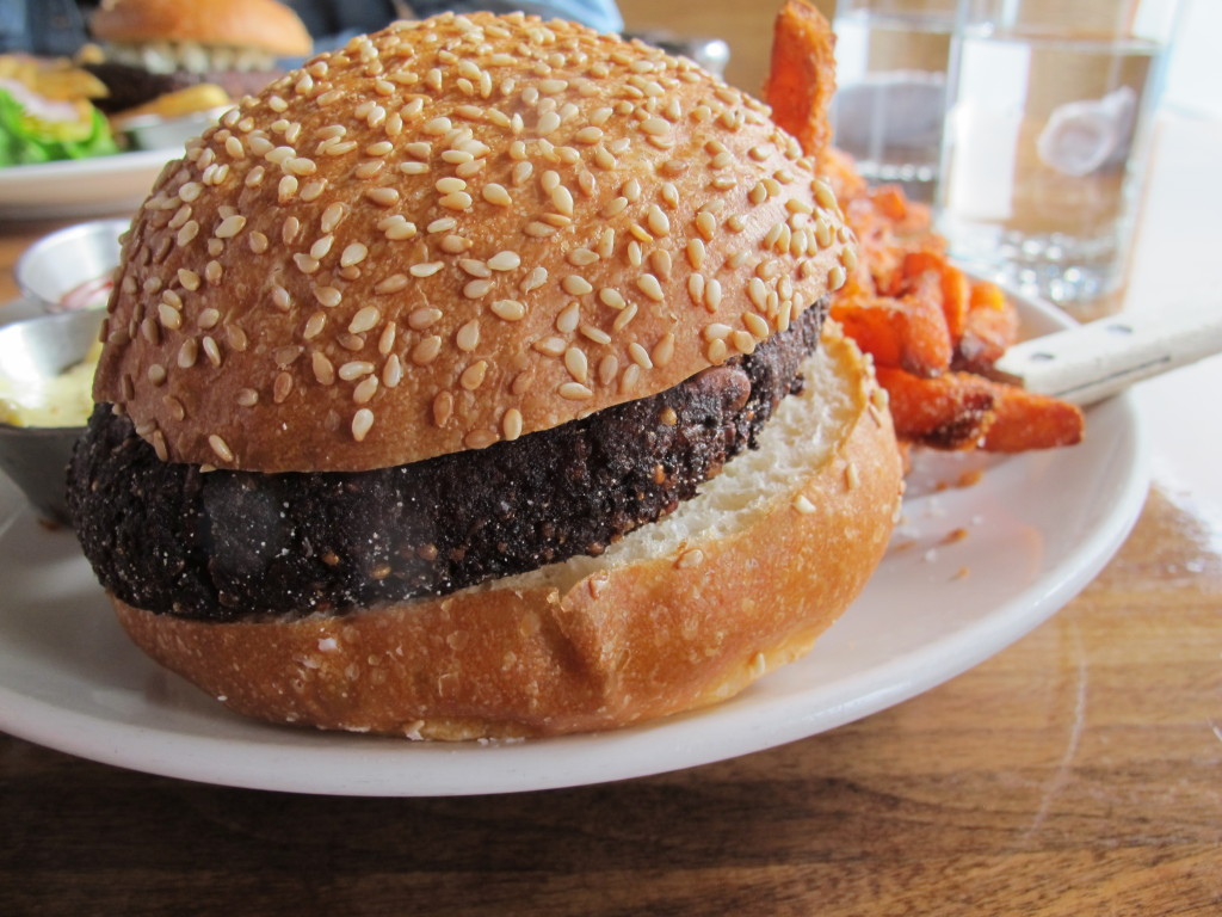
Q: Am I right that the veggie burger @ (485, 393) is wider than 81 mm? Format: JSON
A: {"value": true}
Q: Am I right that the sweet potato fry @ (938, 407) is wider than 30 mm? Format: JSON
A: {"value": false}
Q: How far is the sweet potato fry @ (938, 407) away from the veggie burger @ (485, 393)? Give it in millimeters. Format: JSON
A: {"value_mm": 103}
